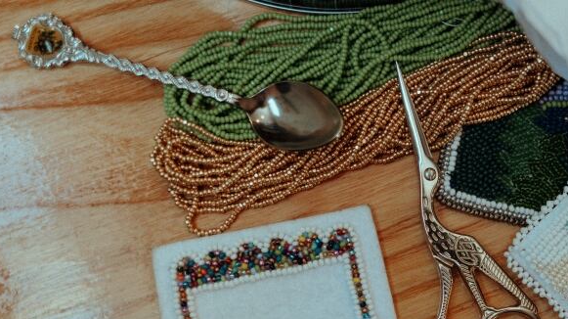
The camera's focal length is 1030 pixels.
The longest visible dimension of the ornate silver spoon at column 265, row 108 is 11 centimeters.
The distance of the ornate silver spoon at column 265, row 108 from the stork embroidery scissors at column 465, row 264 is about 8 centimeters.
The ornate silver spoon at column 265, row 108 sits 33 centimeters from the camera.
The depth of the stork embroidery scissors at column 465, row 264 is 32 centimeters.
